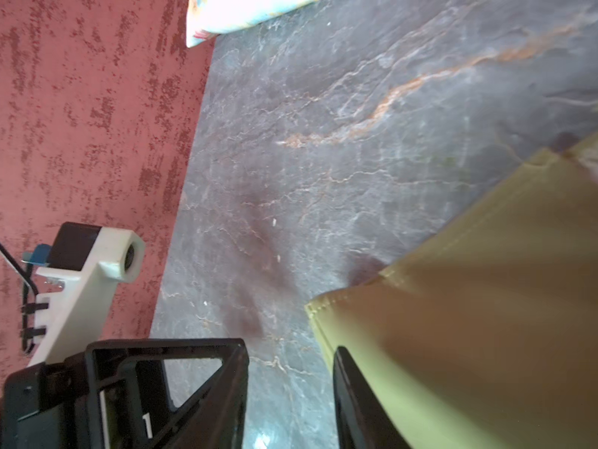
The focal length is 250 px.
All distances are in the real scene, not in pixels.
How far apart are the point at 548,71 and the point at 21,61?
47.2 cm

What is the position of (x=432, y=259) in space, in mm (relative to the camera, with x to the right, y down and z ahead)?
(63, 15, 124)

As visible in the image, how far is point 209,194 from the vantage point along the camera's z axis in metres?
0.312

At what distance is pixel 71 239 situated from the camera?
0.516 feet

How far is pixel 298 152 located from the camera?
0.202 meters

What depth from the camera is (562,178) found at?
0.096 metres

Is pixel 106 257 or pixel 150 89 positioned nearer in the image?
pixel 106 257

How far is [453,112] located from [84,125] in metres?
0.429

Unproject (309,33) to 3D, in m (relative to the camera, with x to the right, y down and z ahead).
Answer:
(0.008, -0.148, 0.205)

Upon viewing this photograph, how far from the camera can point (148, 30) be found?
0.344 meters

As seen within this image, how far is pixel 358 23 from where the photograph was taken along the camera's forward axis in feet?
0.559

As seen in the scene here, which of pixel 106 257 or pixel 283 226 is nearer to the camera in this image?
pixel 106 257

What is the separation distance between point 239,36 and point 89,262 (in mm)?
282

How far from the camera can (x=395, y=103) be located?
14.6 centimetres

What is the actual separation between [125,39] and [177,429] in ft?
1.413

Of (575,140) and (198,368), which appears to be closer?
(575,140)

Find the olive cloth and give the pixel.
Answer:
[495,311]

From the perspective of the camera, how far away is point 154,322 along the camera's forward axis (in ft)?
1.337
